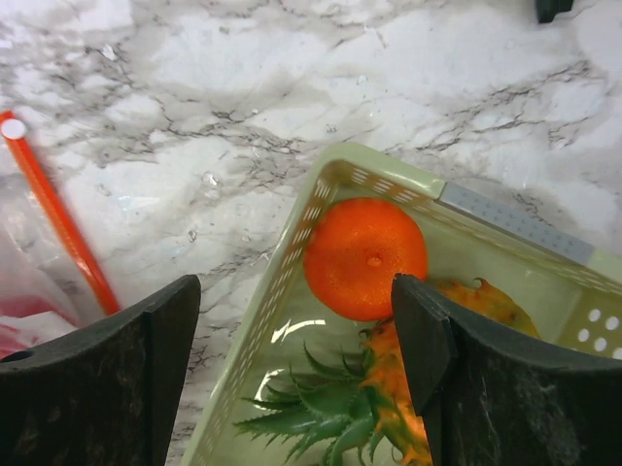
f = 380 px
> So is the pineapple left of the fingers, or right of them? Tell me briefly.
Easy: right.
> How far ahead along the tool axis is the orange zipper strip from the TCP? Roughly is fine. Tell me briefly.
Approx. 18 centimetres.
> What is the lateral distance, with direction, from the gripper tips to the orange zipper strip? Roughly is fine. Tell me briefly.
Something like 23 centimetres left.
